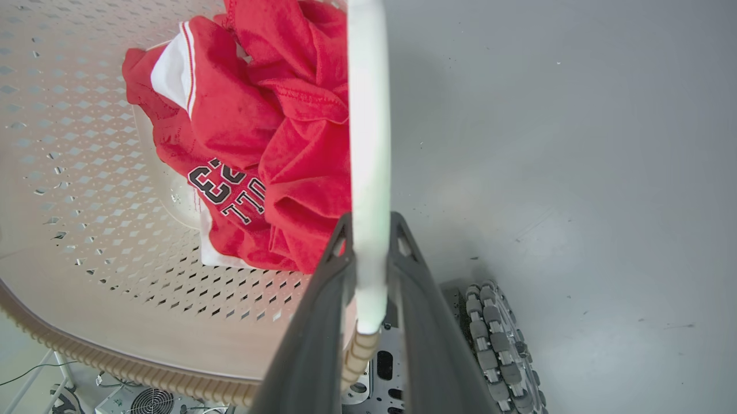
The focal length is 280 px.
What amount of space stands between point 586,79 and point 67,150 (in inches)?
22.28

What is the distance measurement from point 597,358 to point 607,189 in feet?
0.951

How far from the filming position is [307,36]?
18.9cm

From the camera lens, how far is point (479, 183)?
42.3 cm

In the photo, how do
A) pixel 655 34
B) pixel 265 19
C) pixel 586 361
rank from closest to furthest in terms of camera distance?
pixel 265 19 → pixel 655 34 → pixel 586 361

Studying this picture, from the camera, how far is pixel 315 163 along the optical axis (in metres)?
0.186

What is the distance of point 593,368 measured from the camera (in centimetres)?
45.6

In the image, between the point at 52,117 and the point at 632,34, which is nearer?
the point at 52,117

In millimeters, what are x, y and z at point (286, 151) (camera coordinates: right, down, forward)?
(-54, -35, 194)

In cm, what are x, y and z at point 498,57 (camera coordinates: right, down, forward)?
(17.8, -19.3, 37.6)

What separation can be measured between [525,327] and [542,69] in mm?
399

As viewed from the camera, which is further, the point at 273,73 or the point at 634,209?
the point at 634,209

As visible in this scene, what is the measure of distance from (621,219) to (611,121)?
13.7cm

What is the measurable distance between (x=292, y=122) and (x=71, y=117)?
220 mm

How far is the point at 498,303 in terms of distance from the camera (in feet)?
1.287

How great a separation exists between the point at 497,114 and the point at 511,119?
19 mm

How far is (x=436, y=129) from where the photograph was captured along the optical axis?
0.418 meters

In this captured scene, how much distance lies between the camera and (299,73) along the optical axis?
192mm

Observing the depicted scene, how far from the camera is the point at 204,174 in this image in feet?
0.733

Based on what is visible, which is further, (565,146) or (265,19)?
(565,146)

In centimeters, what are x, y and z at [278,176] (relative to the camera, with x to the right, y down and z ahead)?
(-5.5, -1.7, 18.1)

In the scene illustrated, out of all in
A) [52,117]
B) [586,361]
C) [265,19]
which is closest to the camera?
[265,19]

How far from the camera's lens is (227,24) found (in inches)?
8.29
